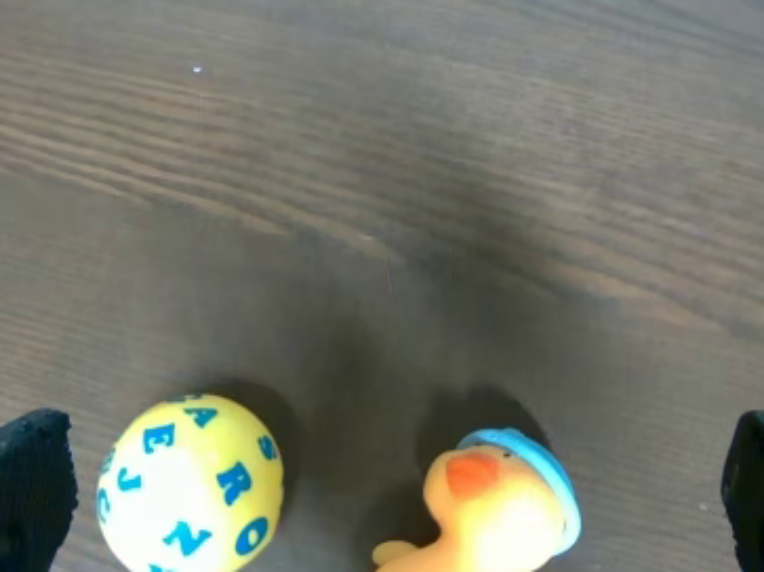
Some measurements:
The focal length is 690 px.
find the forward offset of the yellow ball near <190, 472> from the fingertips along the gripper's pointing direction
[a] 195 millimetres
[b] 95 millimetres
-> [b] 95 millimetres
What lateral offset do the fingertips have to make up to be aligned with the yellow ball near <190, 472>?
[a] 66 millimetres left
[b] 66 millimetres right
-> [a] 66 millimetres left
Going by the picture from the wrist, should the gripper shift up or shift down to point at the yellow ball near <190, 472>?
[a] up
[b] down
-> [b] down
